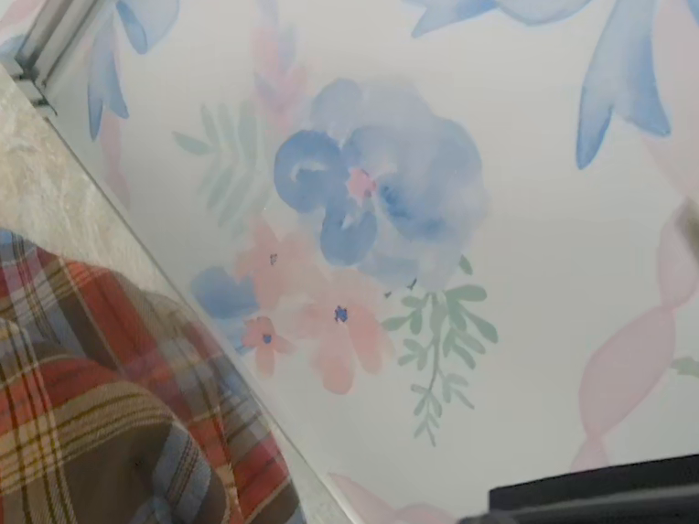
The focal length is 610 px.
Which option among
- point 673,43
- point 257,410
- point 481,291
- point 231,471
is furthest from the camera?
point 481,291

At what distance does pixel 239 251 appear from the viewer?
52.0 centimetres

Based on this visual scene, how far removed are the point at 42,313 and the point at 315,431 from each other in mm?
326

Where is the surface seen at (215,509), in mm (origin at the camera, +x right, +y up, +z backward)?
(-51, -85, -231)

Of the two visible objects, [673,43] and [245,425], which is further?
[673,43]

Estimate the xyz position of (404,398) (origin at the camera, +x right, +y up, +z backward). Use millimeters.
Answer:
(35, -96, -515)

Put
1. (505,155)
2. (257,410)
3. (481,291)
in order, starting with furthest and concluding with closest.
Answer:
(481,291), (505,155), (257,410)

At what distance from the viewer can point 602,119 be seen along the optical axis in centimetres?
42.9

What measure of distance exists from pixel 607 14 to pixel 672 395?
0.740 ft

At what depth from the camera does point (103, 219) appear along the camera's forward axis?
428mm

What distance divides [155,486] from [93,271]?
0.098 meters

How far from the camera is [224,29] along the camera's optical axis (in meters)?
0.474

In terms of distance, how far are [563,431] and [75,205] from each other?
371 millimetres

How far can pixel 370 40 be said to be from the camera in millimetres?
450

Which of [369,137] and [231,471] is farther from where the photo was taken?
[369,137]

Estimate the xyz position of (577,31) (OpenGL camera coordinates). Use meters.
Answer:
(0.133, 0.135, -0.420)

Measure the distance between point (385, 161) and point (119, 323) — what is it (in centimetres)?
26.1

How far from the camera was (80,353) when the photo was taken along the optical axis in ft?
0.815

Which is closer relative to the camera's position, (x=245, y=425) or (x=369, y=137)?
(x=245, y=425)

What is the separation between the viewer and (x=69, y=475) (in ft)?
0.688

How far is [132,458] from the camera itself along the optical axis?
219mm

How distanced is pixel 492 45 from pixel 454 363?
0.698ft

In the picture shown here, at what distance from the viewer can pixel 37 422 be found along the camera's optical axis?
0.707 feet
